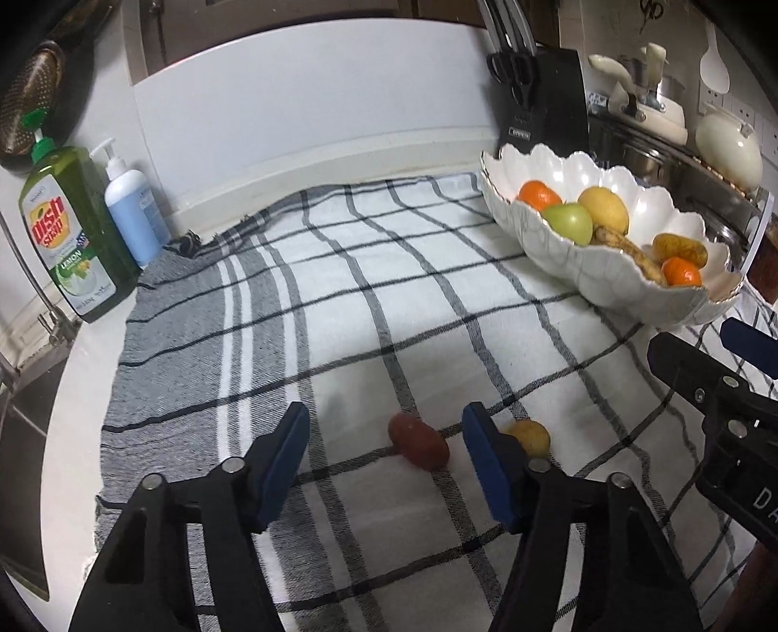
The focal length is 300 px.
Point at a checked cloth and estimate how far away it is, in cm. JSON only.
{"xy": [389, 302], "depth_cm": 21.3}
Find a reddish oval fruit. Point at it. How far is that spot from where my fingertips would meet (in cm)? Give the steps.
Where the fingertips would meet: pixel (384, 408), depth ≈ 13.1 cm
Reddish oval fruit: pixel (418, 441), depth ≈ 12.8 cm
Forward = object depth − fingertip depth = 12.8 − 13.1 = -0.3 cm
Right of the fingertips ≈ 1.5 cm
Down from the fingertips ≈ 1.5 cm
Straight-line distance = √(forward² + right² + down²) = √((-0.3)² + 1.5² + 1.5²) = 2.1 cm
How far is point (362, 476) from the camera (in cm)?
13.3
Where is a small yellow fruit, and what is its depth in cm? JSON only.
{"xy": [530, 436], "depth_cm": 12.2}
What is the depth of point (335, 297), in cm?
22.1
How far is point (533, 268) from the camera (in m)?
0.23
